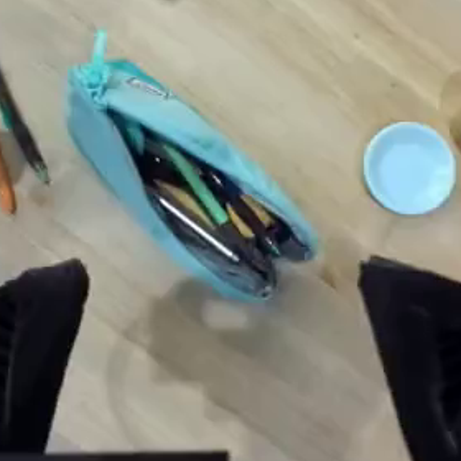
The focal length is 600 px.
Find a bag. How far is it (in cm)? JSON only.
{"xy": [214, 209], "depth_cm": 46.9}
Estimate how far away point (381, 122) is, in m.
0.525
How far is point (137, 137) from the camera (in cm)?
47.1
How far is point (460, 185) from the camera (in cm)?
52.6
